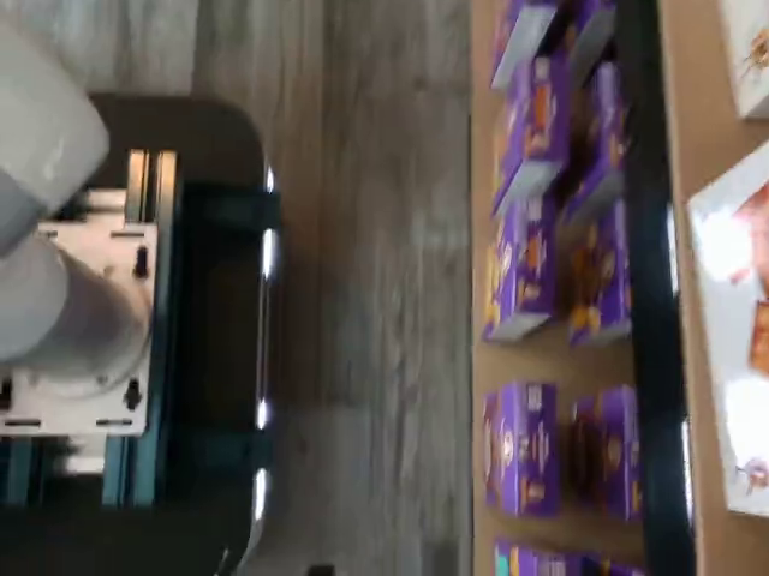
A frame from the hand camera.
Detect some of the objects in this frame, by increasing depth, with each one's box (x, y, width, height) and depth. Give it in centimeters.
- white box: [688, 143, 81, 373], 30.3 cm
- brown cardboard box: [472, 0, 297, 576], 35.3 cm
- purple box: [484, 383, 77, 133], 76.3 cm
- purple box: [483, 194, 73, 147], 80.1 cm
- purple box: [572, 385, 70, 135], 83.6 cm
- purple box: [493, 58, 77, 158], 84.1 cm
- purple box: [570, 200, 61, 144], 86.9 cm
- purple box: [565, 62, 60, 167], 88.8 cm
- purple box: [491, 0, 70, 89], 92.2 cm
- purple box: [568, 0, 48, 86], 92.4 cm

